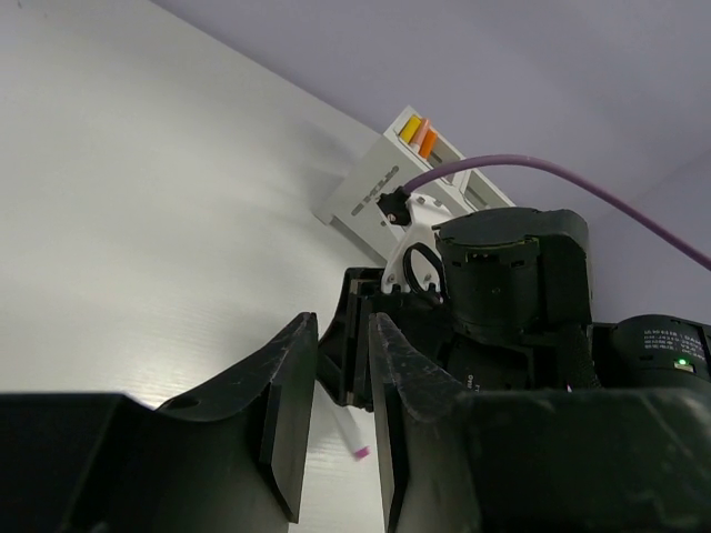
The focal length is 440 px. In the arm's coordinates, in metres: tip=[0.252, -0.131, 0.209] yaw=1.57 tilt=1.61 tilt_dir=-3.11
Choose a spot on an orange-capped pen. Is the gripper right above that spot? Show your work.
Orange-capped pen: pixel (430, 138)
Spot straight below the gripper: (167, 474)
Gap right in the image ≈ 0.152 m
Gap up in the image ≈ 0.350 m
Image right, in the arm's axes = (cos(yaw), sin(yaw)) = (cos(1.57), sin(1.57)) = (0.001, 1.000)
Image up, in the arm's axes = (-sin(yaw), cos(yaw)) = (-1.000, 0.001)
Move = gap right × image right + gap up × image up = 0.152 × (0.001, 1.000) + 0.350 × (-1.000, 0.001) = (-0.350, 0.152) m
Goal = tip + move = (0.252, -0.131) + (-0.350, 0.152) = (-0.098, 0.021) m
Distance to move = √((-0.350)² + 0.152²) = 0.382 m
Lined up (within 0.02 m)? 0.382 ≥ 0.02, so no
